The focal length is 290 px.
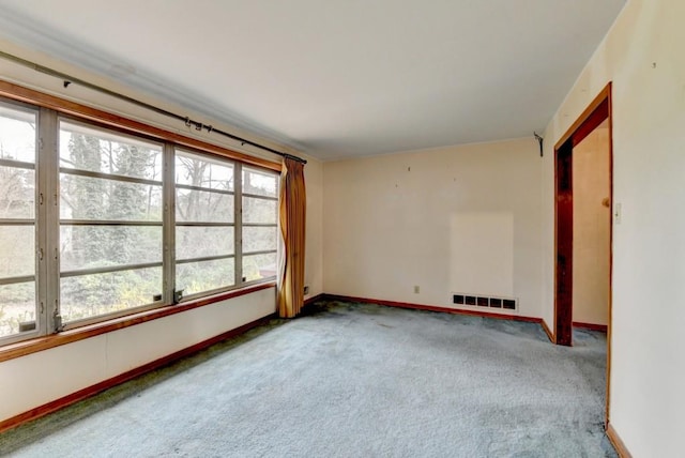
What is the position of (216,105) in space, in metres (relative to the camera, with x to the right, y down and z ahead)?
(-1.23, -1.21, 2.85)

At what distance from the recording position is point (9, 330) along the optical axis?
1.85 m

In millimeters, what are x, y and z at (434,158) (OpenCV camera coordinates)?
(1391, -1066, 4422)

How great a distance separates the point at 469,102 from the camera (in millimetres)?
2766

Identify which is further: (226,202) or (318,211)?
(318,211)

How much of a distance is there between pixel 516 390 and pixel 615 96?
2.09 metres

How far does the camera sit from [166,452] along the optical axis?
163cm

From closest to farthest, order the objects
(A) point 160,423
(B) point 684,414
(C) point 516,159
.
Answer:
(B) point 684,414 → (A) point 160,423 → (C) point 516,159

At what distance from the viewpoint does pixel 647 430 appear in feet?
4.47

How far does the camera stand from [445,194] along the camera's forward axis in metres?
4.35

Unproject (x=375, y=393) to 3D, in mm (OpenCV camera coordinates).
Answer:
(247, 1245, 2203)

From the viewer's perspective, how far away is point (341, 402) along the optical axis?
208 centimetres

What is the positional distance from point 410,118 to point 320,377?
2.73 meters

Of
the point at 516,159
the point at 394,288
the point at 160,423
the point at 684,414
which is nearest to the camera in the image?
the point at 684,414

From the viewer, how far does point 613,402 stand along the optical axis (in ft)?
5.60

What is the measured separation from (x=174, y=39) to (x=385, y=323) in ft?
11.6

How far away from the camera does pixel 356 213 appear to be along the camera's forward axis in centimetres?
495

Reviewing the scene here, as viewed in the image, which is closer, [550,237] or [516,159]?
[550,237]

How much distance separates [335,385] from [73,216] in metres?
2.36

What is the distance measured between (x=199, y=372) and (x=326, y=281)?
288cm

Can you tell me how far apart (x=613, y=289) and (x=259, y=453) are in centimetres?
226

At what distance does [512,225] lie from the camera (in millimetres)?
3949
